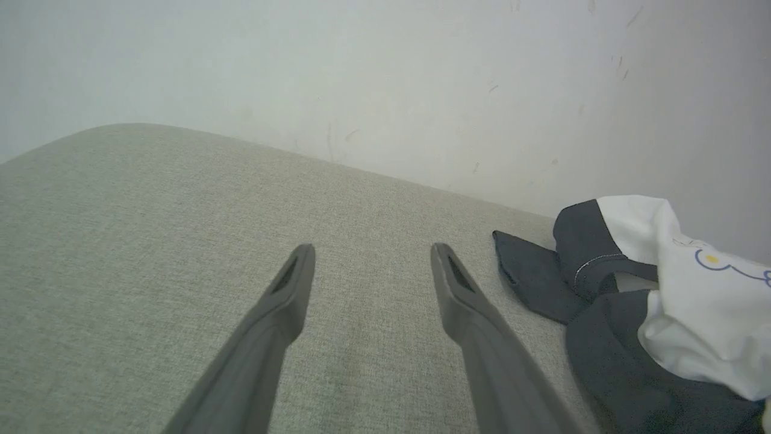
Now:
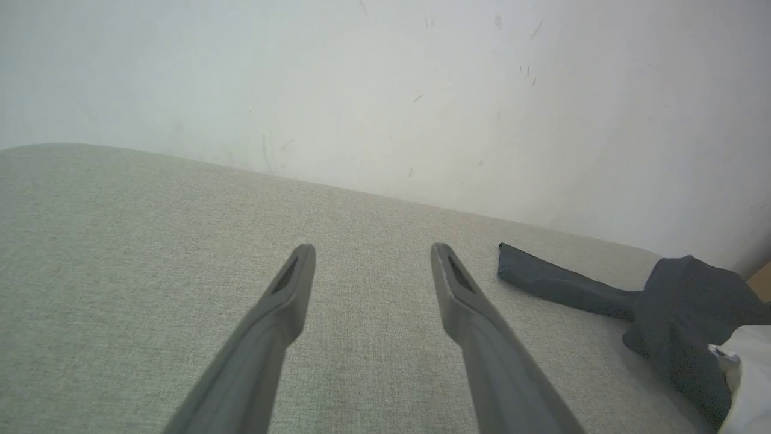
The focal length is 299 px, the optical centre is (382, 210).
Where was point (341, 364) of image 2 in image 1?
[427, 372]
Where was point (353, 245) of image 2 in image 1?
[428, 243]
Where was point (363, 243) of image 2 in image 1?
[437, 241]
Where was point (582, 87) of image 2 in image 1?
[680, 83]
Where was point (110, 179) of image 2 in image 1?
[192, 160]
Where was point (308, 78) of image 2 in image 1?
[378, 66]
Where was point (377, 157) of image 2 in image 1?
[441, 150]
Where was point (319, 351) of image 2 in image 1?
[403, 354]
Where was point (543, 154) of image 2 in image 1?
[625, 155]
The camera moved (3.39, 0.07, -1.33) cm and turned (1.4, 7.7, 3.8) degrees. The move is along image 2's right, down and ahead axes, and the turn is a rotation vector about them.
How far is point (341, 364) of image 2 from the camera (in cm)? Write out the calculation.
Same point in image 1: (427, 372)
Lens distortion: small
Corrected for the turn = (427, 372) rotated by (-1.4, -7.7, -3.8) degrees = (398, 377)
Disparity in x = 398 - 341 = 57 px
Pixels from centre = 398 - 382 = 16 px
Depth = (focal length · move right - pixels from centre · move ahead) / disparity = (299 · 3.39 - 16 · (-1.33)) / 57 = (1013.61 - (-21.28)) / 57 = 1034.89 / 57 = 18.2 cm
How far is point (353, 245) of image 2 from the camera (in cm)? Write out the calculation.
Same point in image 1: (428, 243)
Lens distortion: small
Corrected for the turn = (428, 243) rotated by (-1.4, -7.7, -3.8) degrees = (390, 248)
Disparity in x = 390 - 353 = 37 px
Pixels from centre = 390 - 382 = 8 px
Depth = (focal length · move right - pixels from centre · move ahead) / disparity = (299 · 3.39 - 8 · (-1.33)) / 37 = (1013.61 - (-10.64)) / 37 = 1024.25 / 37 = 27.7 cm
